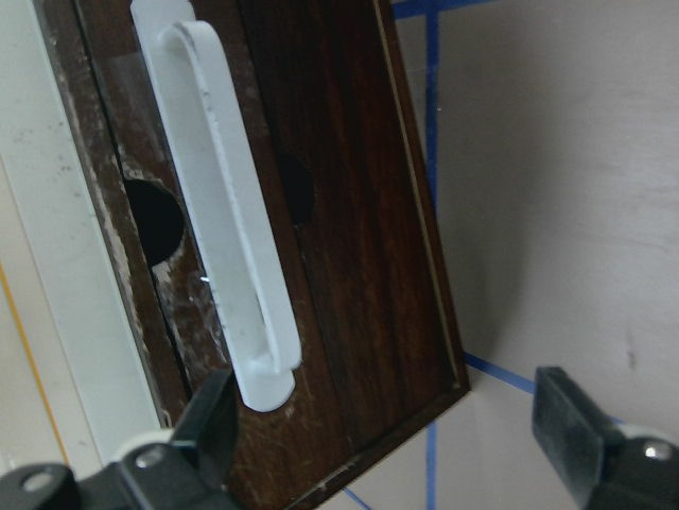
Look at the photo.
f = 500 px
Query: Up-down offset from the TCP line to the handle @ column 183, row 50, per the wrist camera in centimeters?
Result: 11.3 up
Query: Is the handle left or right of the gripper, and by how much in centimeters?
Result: 8.5 to the left
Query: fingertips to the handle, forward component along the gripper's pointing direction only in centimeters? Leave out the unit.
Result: 8.1
